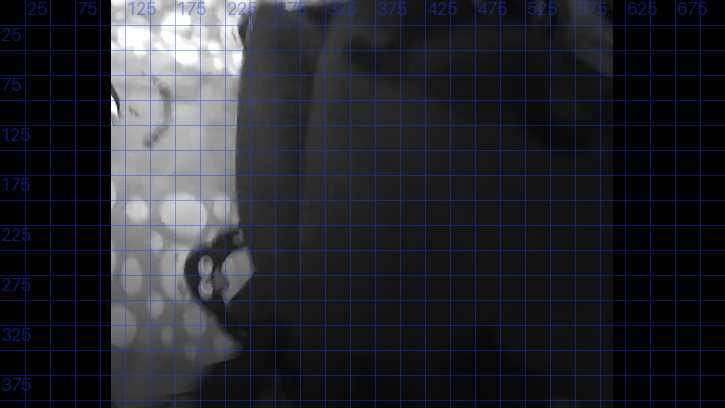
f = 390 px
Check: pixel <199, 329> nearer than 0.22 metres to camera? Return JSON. {"value": true}
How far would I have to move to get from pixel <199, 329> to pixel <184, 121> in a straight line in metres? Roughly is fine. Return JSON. {"value_m": 0.09}
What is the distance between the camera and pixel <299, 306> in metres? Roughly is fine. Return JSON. {"value_m": 0.13}
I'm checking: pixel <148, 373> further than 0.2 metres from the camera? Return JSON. {"value": false}
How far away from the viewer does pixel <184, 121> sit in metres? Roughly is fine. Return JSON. {"value_m": 0.16}
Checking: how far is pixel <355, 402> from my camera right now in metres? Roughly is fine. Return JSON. {"value_m": 0.12}
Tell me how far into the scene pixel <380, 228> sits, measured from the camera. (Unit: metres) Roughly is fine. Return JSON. {"value_m": 0.14}
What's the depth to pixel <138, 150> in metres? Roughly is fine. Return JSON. {"value_m": 0.14}
